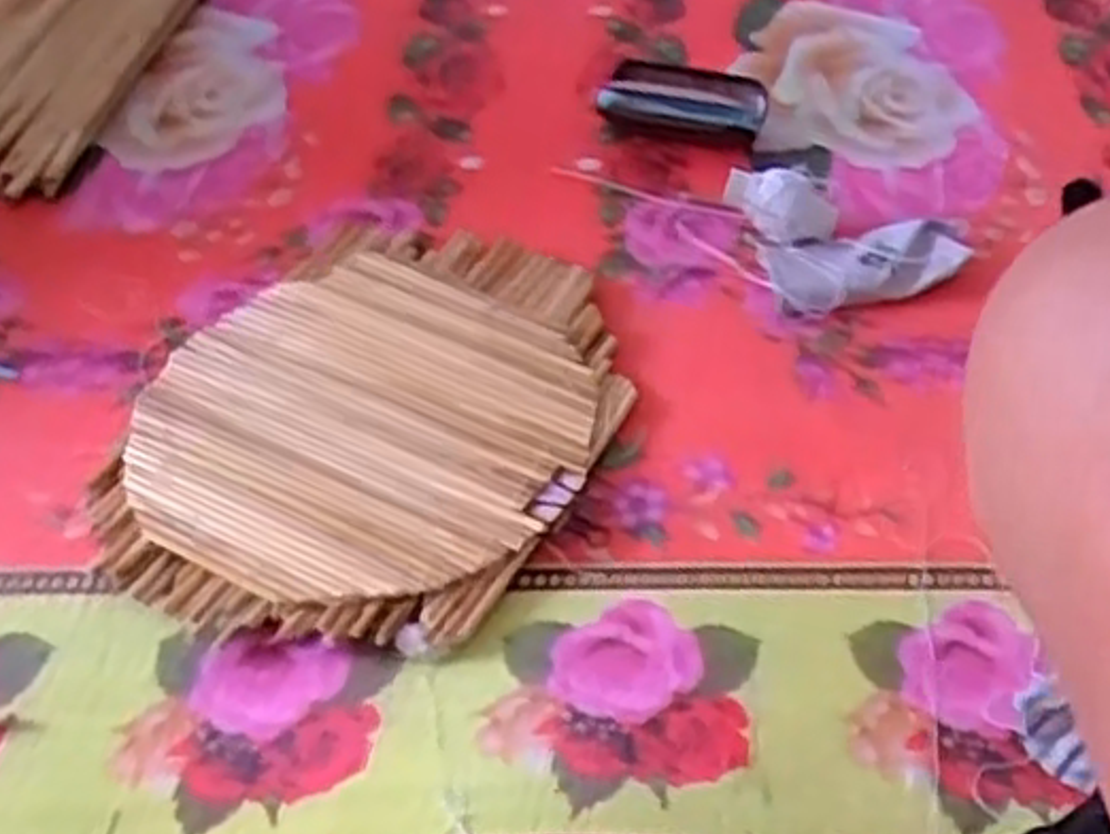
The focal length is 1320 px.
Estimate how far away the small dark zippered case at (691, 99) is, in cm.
116.9
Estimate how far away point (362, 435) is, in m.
0.938
